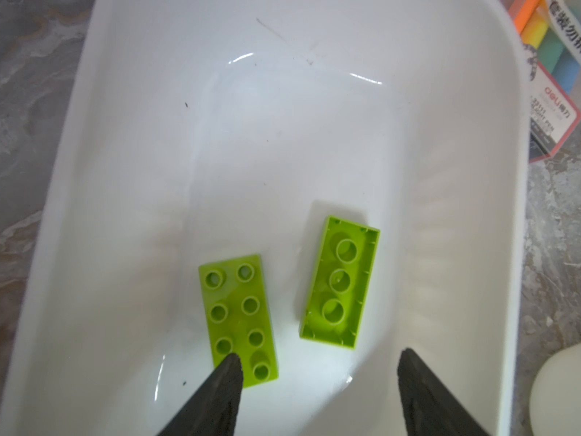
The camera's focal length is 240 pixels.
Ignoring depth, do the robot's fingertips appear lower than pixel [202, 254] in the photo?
Yes.
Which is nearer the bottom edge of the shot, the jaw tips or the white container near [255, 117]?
The jaw tips are closer to the bottom edge than the white container near [255, 117].
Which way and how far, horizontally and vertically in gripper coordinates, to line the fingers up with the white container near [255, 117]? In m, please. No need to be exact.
Shift 0.04m to the left and 0.08m up.
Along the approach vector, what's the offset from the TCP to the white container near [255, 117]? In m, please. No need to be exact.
Looks like 0.09m.
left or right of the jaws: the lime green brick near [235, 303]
Left.
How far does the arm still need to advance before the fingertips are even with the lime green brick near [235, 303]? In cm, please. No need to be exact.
About 4cm along the axis.
